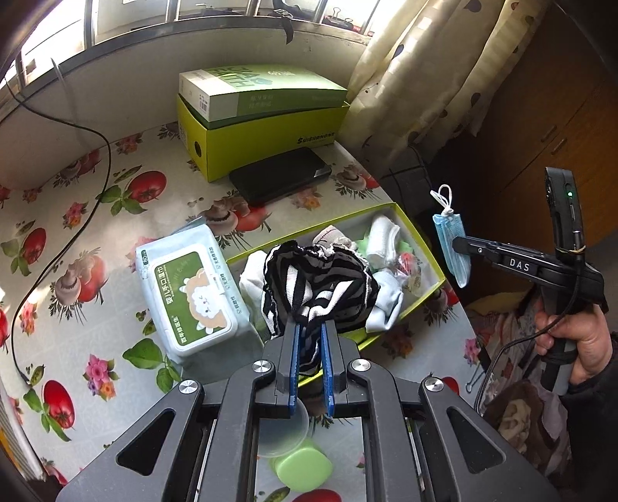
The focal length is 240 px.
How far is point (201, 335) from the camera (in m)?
0.177
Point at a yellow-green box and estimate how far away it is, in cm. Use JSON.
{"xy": [222, 150], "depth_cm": 29.0}
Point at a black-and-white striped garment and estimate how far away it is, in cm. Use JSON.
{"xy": [314, 285], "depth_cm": 11.8}
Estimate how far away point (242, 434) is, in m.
0.049
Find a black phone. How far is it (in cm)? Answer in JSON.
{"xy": [271, 178], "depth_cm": 34.9}
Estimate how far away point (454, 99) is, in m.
0.536
